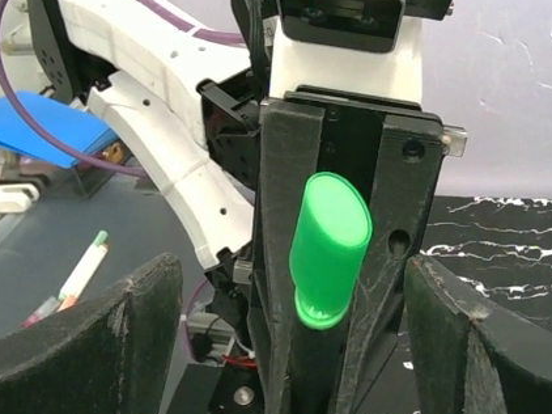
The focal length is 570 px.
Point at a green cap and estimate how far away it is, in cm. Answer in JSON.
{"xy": [336, 222], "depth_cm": 14.1}
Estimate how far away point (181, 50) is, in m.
0.384
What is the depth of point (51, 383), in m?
0.077
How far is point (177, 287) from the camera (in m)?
0.147
